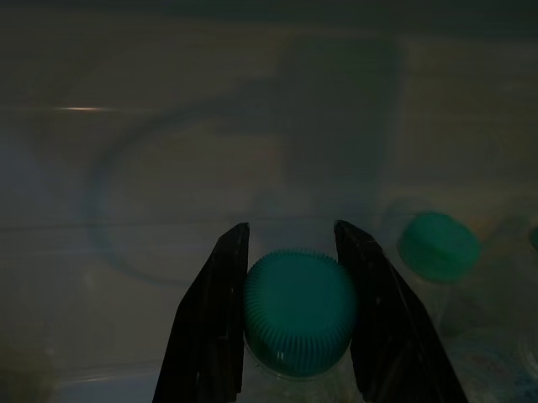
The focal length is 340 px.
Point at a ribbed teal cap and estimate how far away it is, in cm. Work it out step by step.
Pixel: (299, 293)
Endpoints: (300, 250), (300, 376)
Size in pixels = 376 - 250 = 126 px
Actual size ≈ 2.9 cm
Depth = focal length · actual size / size in pixels = 340 · 2.9 / 126 = 7.8 cm
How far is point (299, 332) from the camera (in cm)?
7.2
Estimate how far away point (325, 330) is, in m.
0.072
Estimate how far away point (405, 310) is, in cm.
7.0
